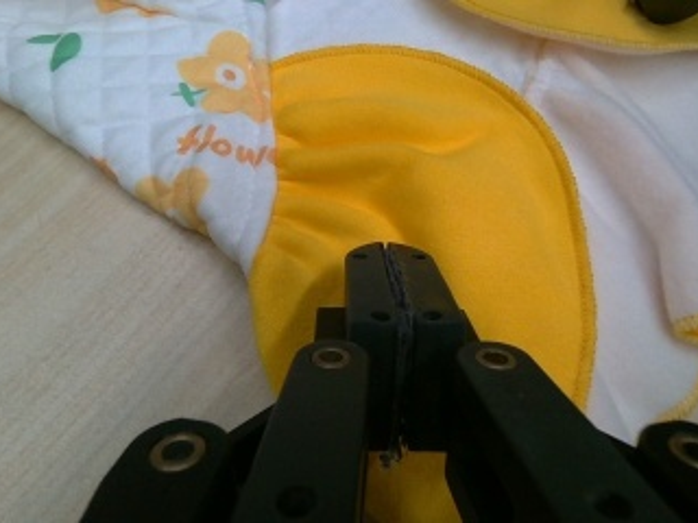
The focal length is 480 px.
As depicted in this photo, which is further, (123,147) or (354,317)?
(123,147)

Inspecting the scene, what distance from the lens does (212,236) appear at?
0.374ft

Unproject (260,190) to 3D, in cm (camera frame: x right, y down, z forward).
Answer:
(-2.0, -1.6, 10.5)

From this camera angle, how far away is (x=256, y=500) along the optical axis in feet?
0.16

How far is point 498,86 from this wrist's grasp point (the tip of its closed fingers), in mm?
63

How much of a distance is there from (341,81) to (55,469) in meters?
0.11

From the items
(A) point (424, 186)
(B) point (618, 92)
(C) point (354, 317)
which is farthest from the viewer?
(B) point (618, 92)

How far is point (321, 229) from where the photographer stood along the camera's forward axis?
0.10 meters

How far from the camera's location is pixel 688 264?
130 mm

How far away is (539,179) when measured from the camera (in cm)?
11.3

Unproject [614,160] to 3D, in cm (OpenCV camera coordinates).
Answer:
(7.7, -3.0, 13.8)

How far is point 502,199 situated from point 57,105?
0.11 metres

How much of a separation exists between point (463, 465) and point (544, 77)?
0.12 metres

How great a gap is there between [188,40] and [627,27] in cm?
13.8

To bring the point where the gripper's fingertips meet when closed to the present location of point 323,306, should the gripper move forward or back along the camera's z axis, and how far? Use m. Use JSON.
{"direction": "back", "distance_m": 0.018}

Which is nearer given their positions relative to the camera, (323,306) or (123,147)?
(323,306)

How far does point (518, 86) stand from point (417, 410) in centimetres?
10.8

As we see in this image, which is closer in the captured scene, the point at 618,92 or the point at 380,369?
the point at 380,369

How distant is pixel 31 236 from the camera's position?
4.41 inches

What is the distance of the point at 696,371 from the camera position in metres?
0.12

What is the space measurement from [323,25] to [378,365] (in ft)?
0.37

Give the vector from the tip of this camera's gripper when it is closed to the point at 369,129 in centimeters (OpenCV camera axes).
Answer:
(-0.3, -4.0, 0.4)

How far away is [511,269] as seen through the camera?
9.9cm

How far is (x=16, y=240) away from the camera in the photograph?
11.1 centimetres

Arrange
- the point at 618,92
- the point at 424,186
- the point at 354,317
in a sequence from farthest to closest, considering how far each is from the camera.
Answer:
the point at 618,92, the point at 424,186, the point at 354,317

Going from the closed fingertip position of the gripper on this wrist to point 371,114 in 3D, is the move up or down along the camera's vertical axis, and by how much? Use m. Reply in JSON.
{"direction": "up", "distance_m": 0.044}

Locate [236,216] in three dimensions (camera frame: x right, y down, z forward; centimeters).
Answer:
(-2.7, -1.1, 11.3)
